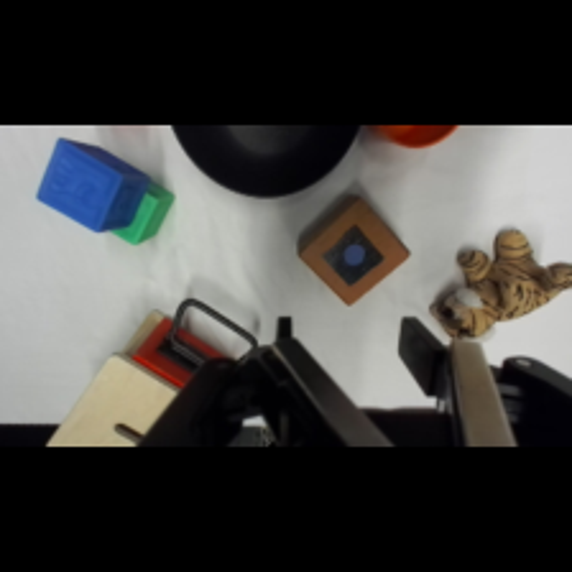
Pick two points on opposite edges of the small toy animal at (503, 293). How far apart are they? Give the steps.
True size ≈ 8.0 cm
Edges: (482, 252), (516, 318)
Size in pixels = √((516 − 482)² + (318 − 252)²) = 74 px
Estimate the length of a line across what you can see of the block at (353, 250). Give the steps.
True size ≈ 8.6 cm
Edges: (323, 278), (383, 223)
Size in pixels = √((383 − 323)² + (278 − 223)²) = 81 px
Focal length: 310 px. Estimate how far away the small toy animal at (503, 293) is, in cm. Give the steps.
Depth = focal length × true size / size in pixels = 310 × 8.0 / 74 = 33.5 cm
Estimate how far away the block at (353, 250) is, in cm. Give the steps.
Depth = focal length × true size / size in pixels = 310 × 8.6 / 81 = 32.9 cm
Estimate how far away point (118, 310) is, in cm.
40.4
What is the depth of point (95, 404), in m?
0.327
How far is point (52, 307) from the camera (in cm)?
40.4
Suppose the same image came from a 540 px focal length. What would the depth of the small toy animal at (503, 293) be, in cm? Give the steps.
Depth = focal length × true size / size in pixels = 540 × 8.0 / 74 = 58.4 cm
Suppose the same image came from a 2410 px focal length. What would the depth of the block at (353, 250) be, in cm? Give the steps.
Depth = focal length × true size / size in pixels = 2410 × 8.6 / 81 = 255.9 cm
